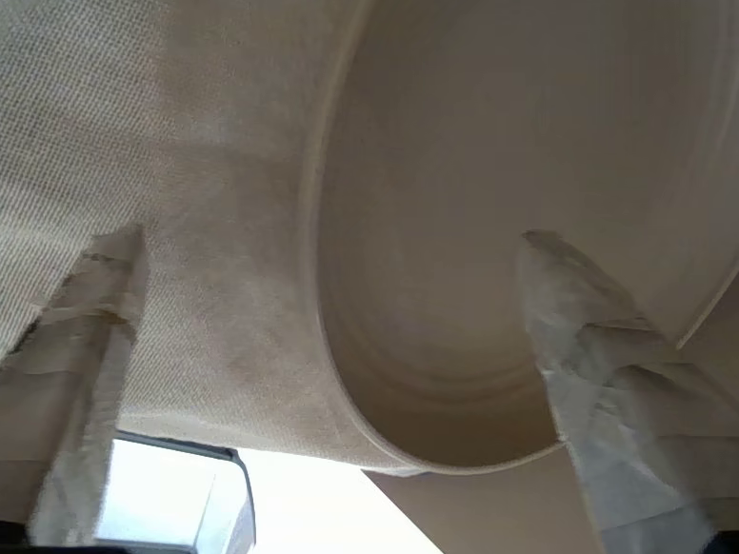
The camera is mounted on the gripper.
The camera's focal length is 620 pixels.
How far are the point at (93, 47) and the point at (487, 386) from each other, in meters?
Roughly 0.155m.
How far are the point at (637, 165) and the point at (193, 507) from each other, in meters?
Roughly 0.436m.
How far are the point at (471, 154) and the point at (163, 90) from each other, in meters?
Roughly 0.094m.
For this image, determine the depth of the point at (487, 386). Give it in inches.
Around 8.2in.
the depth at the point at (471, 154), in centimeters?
17.9cm or so.
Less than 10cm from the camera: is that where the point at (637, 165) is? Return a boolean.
false
